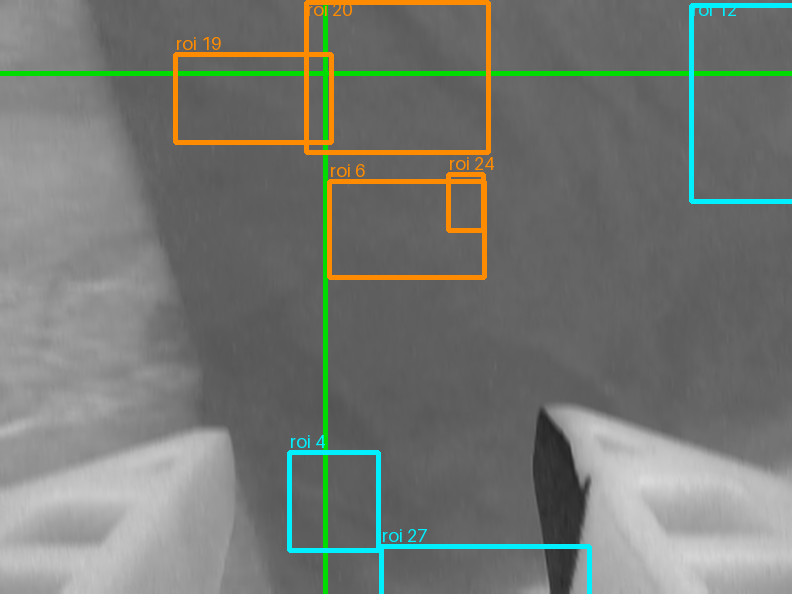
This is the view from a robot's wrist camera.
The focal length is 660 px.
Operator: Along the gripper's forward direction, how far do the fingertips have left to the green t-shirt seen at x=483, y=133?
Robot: About 0.125m.
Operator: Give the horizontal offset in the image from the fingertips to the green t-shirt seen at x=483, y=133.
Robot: 0.031m to the right, approximately.
